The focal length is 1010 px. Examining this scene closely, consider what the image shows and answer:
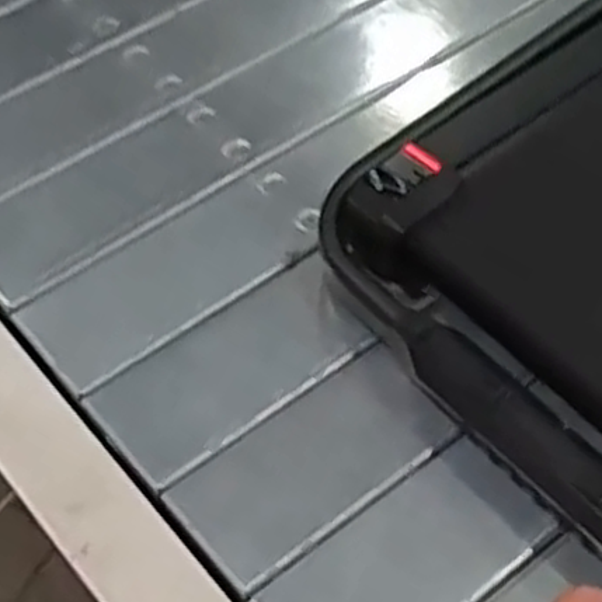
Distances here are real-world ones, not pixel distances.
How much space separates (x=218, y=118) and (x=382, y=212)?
0.253m

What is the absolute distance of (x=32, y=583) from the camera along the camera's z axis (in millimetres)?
1437

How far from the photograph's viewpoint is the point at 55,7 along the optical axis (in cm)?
105.4

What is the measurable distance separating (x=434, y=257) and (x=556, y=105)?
0.187m

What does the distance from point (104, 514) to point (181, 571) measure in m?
0.076

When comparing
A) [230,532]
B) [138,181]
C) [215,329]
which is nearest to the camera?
[230,532]

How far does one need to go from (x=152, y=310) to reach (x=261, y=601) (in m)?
0.288

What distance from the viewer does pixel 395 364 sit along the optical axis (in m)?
0.746

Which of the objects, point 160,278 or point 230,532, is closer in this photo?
point 230,532

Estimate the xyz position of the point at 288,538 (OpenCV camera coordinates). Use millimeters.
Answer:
(-9, 160, 671)

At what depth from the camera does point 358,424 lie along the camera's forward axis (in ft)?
2.326

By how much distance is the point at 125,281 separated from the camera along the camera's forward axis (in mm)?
838

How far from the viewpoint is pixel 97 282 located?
0.835 m

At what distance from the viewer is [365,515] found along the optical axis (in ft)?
2.198

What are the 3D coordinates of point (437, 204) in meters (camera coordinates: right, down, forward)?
(0.099, -0.069, 0.740)

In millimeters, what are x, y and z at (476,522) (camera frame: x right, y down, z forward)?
(120, 152, 673)

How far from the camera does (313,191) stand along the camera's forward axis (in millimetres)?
869

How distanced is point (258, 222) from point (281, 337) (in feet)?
0.402

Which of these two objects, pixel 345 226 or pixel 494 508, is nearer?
pixel 494 508

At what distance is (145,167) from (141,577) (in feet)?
1.222

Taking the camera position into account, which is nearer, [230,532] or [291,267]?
[230,532]

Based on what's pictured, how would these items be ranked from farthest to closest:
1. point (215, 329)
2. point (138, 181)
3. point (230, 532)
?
point (138, 181), point (215, 329), point (230, 532)

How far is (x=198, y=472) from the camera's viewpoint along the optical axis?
0.693 meters
